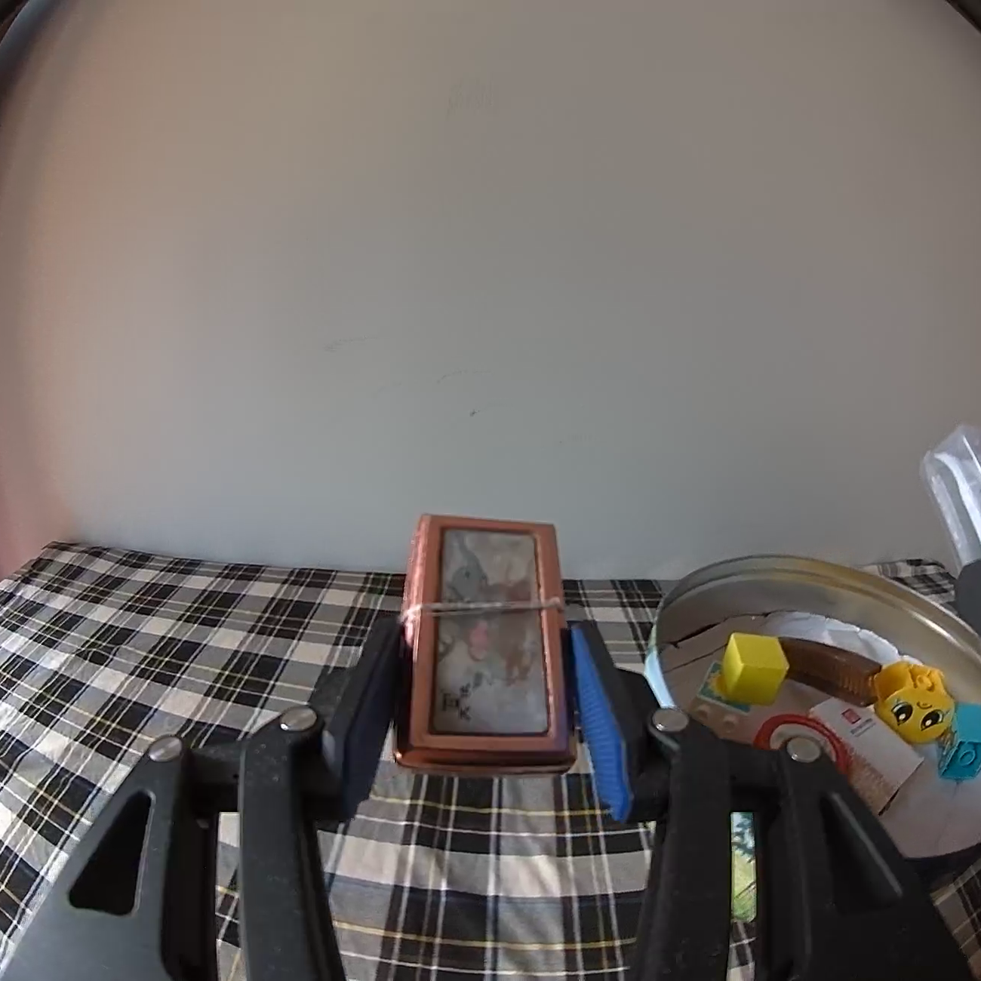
Operator: between the yellow cube at (754,668) and the plaid cloth at (121,641) which is further from camera
Answer in a sentence.
Robot: The plaid cloth is deeper.
Operator: Would the copper-brown framed box at (483,641) go between two walls 2 centimeters apart? (yes/no)
Robot: no
Operator: What's the straight distance from the brown bar at (831,664) over to the plaid cloth at (121,641)? Tell me briefly.
Robot: ~48.5 centimeters
